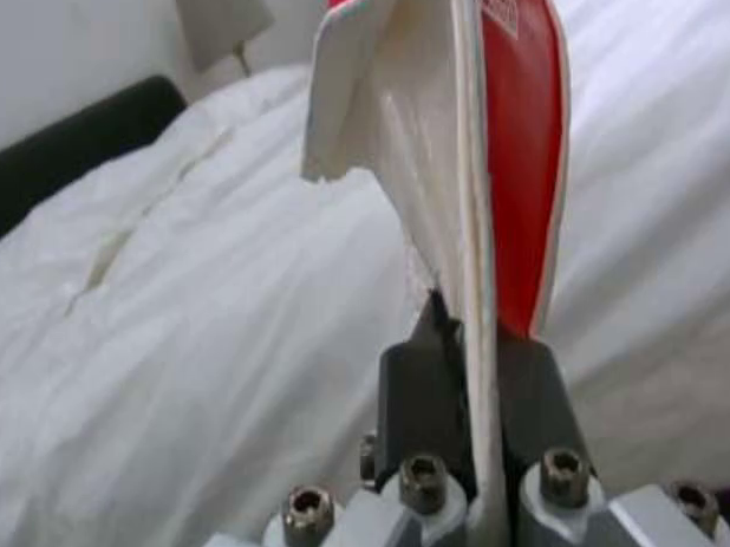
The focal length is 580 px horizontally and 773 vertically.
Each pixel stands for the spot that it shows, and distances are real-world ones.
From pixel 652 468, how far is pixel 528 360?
11.74 inches

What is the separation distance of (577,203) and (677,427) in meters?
0.12

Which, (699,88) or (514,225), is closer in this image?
(514,225)

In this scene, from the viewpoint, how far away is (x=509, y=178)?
0.13 m

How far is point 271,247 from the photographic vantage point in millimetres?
522

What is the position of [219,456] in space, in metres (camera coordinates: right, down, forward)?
(-0.115, 0.109, 0.457)

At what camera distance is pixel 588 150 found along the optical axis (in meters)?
0.34

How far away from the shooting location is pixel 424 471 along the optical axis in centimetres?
9.2

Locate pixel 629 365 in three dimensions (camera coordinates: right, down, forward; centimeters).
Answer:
(15.8, 4.1, 32.9)

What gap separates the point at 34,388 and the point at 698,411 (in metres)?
0.60

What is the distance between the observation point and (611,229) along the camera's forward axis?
0.32 metres

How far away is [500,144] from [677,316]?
0.768 ft

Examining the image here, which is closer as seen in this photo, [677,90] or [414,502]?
[414,502]

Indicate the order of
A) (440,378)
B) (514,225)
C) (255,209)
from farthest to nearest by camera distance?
(255,209), (514,225), (440,378)

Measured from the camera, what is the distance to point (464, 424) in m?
0.10

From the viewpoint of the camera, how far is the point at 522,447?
0.10 metres

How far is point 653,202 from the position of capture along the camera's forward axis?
0.31 meters

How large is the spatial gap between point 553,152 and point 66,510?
53.0cm

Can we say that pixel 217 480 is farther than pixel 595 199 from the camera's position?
Yes

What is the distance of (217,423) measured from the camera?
18.09 inches

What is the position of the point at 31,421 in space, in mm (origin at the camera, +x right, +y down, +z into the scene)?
(-321, 108, 567)

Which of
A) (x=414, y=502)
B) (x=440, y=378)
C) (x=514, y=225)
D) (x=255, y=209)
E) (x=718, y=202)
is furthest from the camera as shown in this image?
(x=255, y=209)

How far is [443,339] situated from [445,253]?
0.048ft
